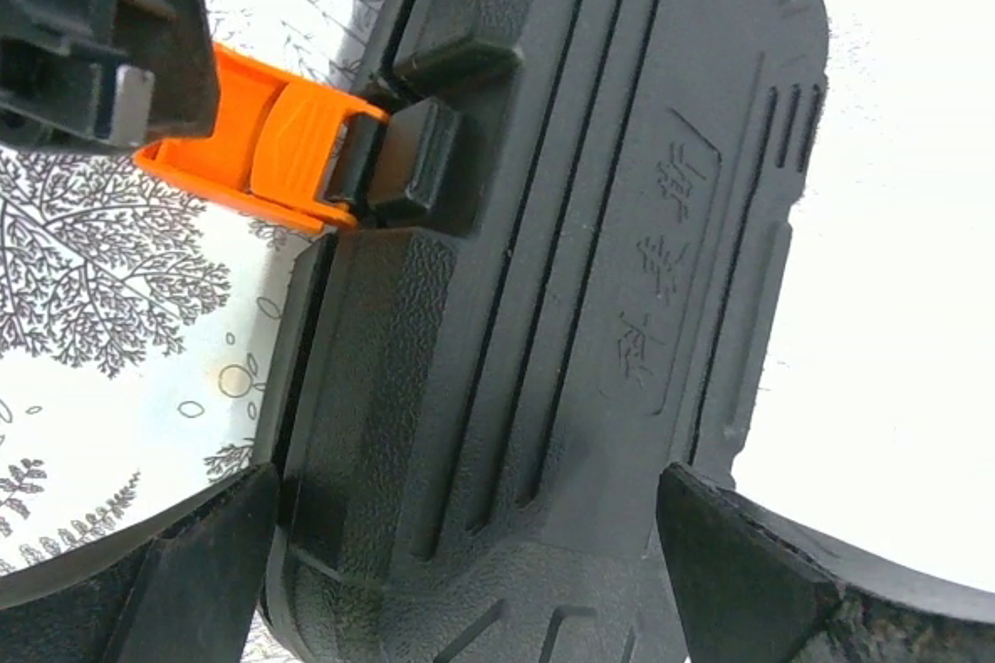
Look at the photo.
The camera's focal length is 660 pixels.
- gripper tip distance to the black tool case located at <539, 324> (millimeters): 39
